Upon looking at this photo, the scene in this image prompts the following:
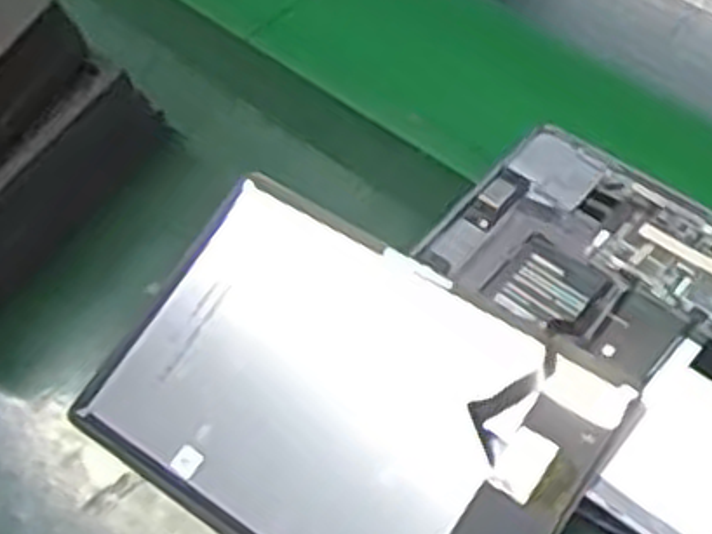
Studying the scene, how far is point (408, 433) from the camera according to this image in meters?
0.533

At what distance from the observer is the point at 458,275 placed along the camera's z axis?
58.9cm

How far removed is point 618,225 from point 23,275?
33.0 cm

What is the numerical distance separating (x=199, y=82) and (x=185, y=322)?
287 mm

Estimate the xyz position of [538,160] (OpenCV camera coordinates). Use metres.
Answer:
(0.099, -0.058, 0.613)

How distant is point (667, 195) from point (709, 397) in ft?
0.393

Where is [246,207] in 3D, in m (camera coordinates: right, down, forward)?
(-0.058, -0.032, 0.616)

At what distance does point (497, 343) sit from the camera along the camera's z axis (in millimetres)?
540

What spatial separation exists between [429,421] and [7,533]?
21.8cm

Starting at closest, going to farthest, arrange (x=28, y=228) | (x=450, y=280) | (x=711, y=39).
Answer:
(x=450, y=280), (x=28, y=228), (x=711, y=39)

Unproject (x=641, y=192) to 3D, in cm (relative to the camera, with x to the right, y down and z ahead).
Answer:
(15.1, -4.0, 59.3)

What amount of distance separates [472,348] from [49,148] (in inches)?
10.66

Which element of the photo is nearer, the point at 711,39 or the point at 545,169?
the point at 545,169

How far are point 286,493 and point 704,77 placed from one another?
0.362m

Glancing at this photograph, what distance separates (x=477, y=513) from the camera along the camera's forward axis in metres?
0.510

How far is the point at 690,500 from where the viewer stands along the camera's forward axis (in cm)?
49.6

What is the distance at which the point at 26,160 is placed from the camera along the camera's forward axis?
64.3 cm

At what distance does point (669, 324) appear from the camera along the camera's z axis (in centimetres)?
54.4

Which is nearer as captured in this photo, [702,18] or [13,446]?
[13,446]

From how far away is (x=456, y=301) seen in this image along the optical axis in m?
0.561

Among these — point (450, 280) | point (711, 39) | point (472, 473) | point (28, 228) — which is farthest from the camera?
point (711, 39)

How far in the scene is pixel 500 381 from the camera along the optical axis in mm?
529
